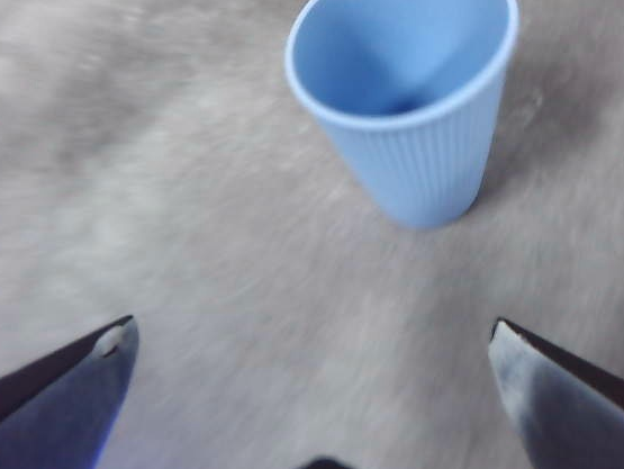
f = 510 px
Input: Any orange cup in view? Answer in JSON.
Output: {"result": false}
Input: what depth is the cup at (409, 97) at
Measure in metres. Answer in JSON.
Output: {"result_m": 0.249}
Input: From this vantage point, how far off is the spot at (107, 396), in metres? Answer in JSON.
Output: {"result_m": 0.095}
